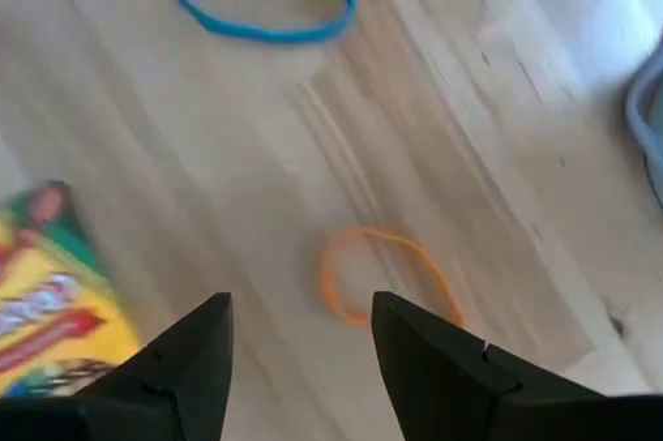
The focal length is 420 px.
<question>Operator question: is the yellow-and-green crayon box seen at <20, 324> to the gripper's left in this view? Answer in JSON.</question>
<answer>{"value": true}</answer>
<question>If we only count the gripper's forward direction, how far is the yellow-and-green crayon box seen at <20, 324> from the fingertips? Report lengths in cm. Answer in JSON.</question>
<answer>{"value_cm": 4.0}</answer>
